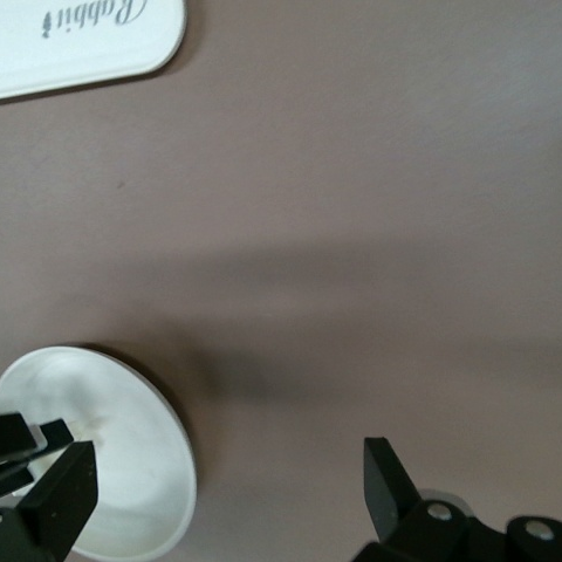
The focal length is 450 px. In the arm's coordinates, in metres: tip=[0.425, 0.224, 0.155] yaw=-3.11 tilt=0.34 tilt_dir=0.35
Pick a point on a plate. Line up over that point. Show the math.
Plate: at (135, 470)
Where the gripper would land: (316, 320)
Gap right in the picture ~ -0.154 m
Gap up in the picture ~ -0.146 m
Picture right, in the arm's axes = (cos(yaw), sin(yaw)) = (cos(-3.11), sin(-3.11)) = (-1.000, -0.032)
Picture up, in the arm's axes = (-sin(yaw), cos(yaw)) = (0.032, -1.000)
Move = gap right * picture right + gap up * picture up = -0.154 * (-1.000, -0.032) + (-0.146) * (0.032, -1.000) = (0.149, 0.151) m
Target = tip + move = (0.425, 0.224) + (0.149, 0.151) = (0.574, 0.375) m
Length of the move = sqrt(0.149**2 + 0.151**2) = 0.212 m
Lined up before moving (within 0.02 m)? 0.212 >= 0.02, so no
